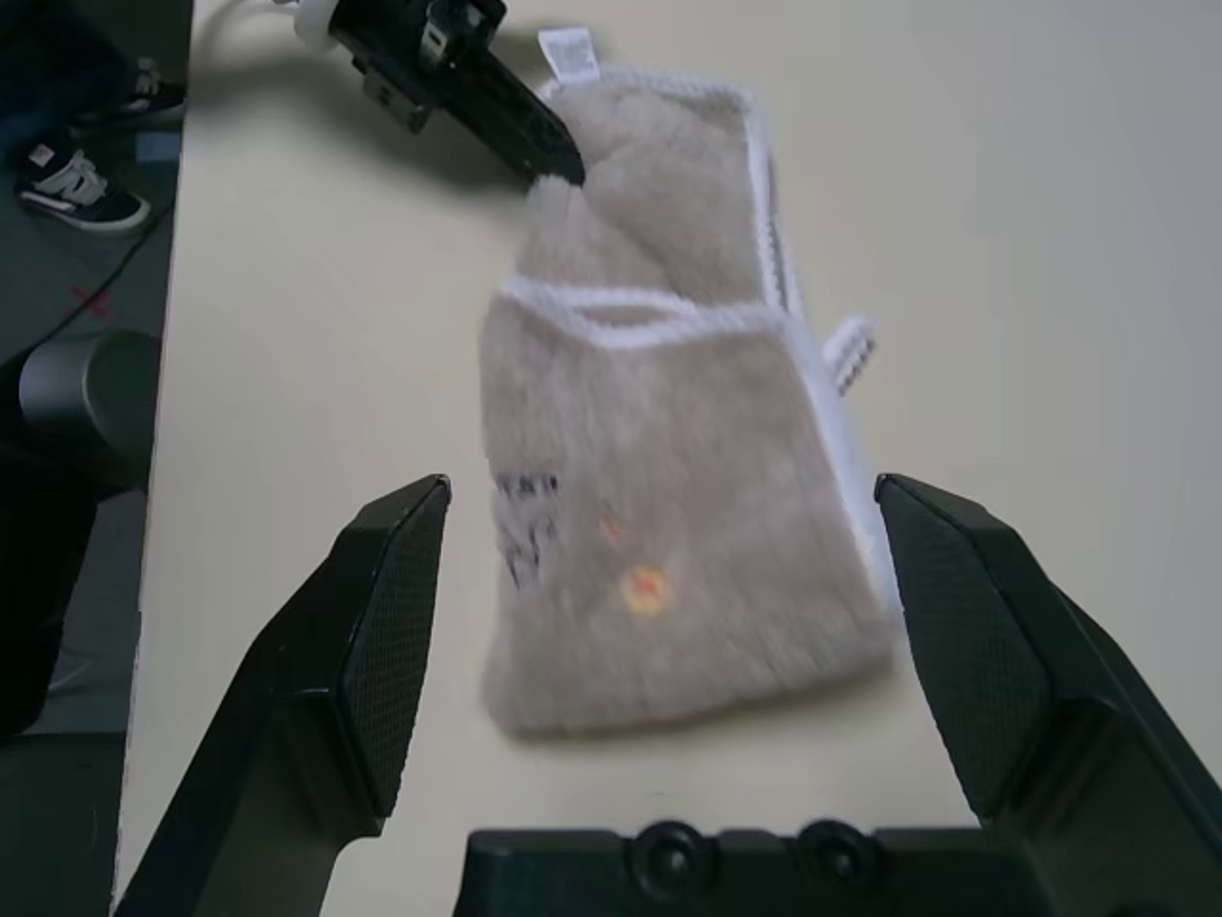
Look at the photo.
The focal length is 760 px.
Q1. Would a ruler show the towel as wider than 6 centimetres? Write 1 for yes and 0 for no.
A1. 1

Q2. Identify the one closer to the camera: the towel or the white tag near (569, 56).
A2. towel

